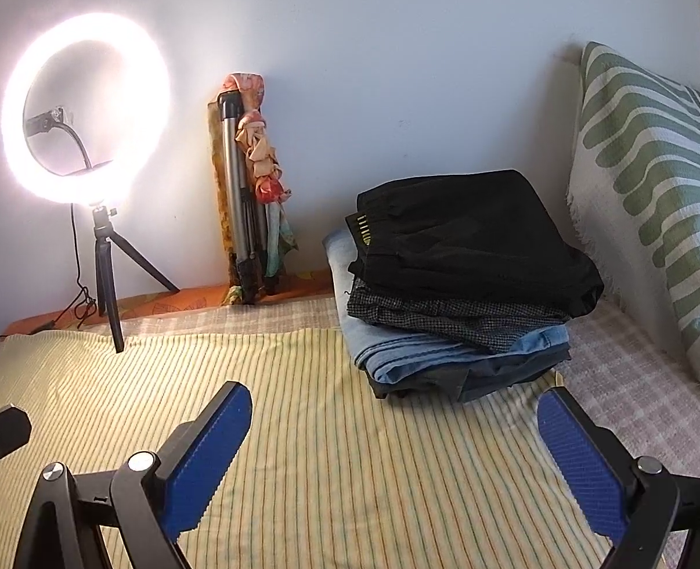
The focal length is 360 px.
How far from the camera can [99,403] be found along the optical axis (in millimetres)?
355

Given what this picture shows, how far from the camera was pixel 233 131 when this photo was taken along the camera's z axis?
0.430 metres

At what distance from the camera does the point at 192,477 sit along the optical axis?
75mm

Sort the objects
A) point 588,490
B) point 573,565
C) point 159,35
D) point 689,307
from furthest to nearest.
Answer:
point 159,35
point 689,307
point 573,565
point 588,490

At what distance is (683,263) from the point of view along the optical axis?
0.336m

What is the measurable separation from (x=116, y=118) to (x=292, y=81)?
261mm

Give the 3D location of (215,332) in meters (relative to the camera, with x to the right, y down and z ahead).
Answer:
(-0.189, 0.066, 0.473)

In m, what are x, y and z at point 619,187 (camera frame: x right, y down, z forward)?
(0.416, -0.156, 0.430)

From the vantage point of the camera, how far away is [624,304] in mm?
428

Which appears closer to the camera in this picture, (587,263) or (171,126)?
(587,263)

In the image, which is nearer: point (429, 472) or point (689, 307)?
point (429, 472)

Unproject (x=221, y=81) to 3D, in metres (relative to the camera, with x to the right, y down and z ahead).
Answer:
(-0.194, -0.292, 0.439)

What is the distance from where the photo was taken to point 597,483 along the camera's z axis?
0.196 feet

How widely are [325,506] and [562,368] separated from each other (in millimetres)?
298

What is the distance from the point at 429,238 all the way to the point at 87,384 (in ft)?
1.578

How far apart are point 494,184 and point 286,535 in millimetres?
448

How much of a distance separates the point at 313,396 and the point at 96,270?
0.434 meters

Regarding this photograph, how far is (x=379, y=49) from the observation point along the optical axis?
0.445 m

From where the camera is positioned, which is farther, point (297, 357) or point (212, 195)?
point (212, 195)

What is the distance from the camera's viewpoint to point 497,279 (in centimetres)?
29.4

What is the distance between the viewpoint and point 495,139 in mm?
530

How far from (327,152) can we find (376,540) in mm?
492

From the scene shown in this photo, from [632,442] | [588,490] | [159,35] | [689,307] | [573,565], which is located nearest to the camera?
[588,490]
